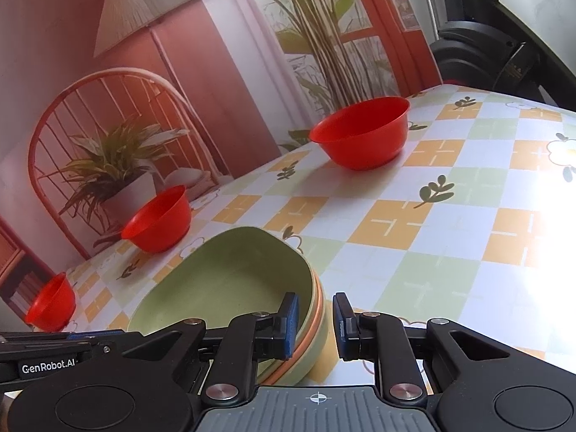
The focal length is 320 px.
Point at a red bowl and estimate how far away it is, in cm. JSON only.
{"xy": [379, 141], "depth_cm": 30.1}
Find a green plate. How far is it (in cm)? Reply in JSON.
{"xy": [241, 271], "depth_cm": 21.6}
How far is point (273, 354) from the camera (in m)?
0.091
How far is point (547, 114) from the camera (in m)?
0.287
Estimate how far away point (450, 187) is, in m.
0.259
